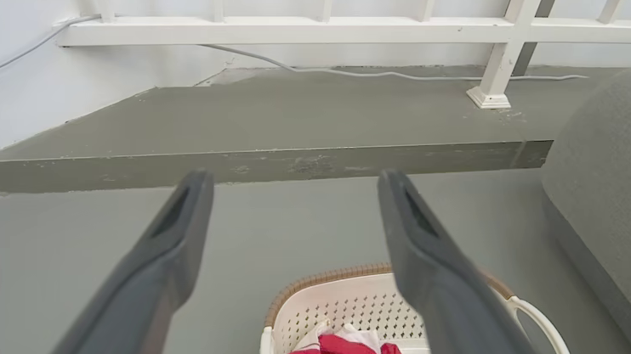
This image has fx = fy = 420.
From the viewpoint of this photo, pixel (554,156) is 67 cm away.
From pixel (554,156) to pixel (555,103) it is 39 cm.
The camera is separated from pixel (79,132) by 74 cm.
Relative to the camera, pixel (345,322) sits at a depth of 54 cm.
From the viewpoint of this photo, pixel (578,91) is 105 cm away.
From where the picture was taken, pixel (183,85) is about 93 cm away.
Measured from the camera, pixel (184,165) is 73 cm away.
